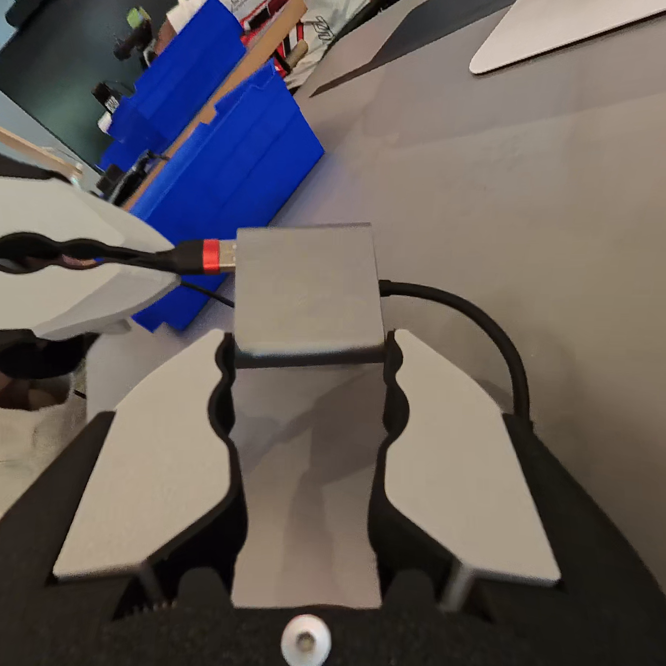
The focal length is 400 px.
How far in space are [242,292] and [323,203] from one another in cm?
27.9

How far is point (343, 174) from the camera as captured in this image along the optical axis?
411 mm

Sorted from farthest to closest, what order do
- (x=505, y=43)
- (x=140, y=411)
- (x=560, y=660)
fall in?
(x=505, y=43)
(x=140, y=411)
(x=560, y=660)

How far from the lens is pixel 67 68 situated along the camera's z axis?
10.386 feet

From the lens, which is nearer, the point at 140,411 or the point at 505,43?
the point at 140,411

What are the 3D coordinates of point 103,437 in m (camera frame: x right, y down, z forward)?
(-0.048, 0.022, 0.079)

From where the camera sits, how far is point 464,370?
0.599 feet

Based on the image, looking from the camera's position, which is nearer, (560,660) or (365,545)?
(560,660)

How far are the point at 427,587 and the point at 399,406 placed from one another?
0.045 meters

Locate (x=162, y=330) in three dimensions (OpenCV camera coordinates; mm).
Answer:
(-217, 0, 500)

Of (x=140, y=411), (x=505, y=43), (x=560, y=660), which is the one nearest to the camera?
(x=560, y=660)

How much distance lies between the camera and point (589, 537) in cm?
6.6

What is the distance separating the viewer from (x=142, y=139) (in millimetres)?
841

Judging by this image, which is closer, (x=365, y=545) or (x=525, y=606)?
(x=525, y=606)

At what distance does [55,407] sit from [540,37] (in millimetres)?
424

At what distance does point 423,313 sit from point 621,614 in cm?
17.2

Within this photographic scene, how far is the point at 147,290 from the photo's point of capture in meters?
0.153

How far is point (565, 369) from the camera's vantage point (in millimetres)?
155

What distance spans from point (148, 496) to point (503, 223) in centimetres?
21.5

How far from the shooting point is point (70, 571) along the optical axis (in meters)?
0.056

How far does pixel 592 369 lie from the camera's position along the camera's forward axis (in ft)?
0.488

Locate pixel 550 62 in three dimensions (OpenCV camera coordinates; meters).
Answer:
(0.140, -0.174, 0.287)

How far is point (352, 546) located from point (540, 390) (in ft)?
0.318
